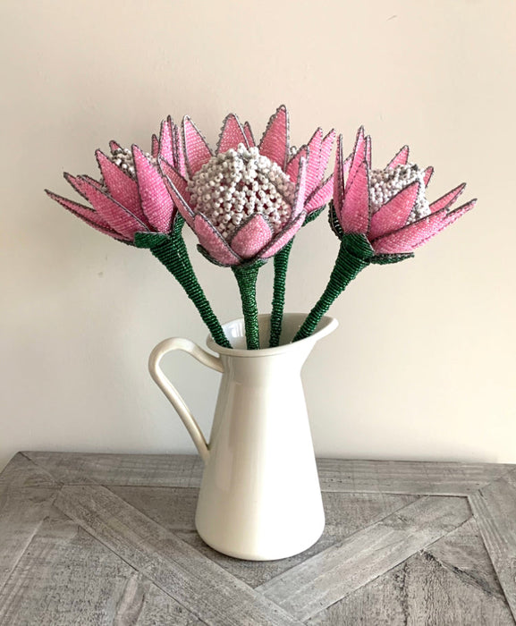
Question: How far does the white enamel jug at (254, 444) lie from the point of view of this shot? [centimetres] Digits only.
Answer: 110.0

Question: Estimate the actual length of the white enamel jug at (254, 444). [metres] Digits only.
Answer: 0.290

